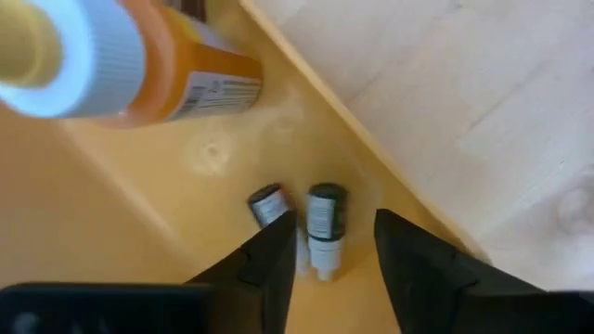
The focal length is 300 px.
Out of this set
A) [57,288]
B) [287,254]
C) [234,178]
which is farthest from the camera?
[234,178]

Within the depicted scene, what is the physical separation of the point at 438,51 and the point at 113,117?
0.420ft

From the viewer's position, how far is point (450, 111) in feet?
0.448

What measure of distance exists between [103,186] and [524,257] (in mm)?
223

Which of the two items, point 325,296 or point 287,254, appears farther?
point 325,296

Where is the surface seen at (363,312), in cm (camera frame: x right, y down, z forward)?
(3.5, 7.9, 16.6)

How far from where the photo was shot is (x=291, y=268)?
89 millimetres

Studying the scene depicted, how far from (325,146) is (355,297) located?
8.5cm

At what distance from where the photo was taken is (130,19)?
0.064m

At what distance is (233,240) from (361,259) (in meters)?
0.070

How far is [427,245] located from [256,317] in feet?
0.149

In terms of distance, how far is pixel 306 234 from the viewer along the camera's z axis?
15.4cm

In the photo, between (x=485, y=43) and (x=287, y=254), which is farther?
(x=485, y=43)

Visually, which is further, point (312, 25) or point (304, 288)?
point (304, 288)

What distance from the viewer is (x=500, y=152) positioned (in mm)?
138

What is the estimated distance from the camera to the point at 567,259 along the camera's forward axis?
0.145 meters

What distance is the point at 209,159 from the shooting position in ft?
0.520

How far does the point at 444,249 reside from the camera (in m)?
0.073

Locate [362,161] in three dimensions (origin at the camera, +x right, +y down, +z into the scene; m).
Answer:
(0.030, -0.004, 0.146)

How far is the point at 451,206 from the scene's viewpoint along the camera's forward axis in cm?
14.6

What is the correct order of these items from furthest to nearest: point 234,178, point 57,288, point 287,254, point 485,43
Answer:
point 234,178
point 485,43
point 287,254
point 57,288

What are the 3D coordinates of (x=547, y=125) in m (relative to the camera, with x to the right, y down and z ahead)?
(0.111, -0.020, 0.133)

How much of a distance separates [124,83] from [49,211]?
0.373ft
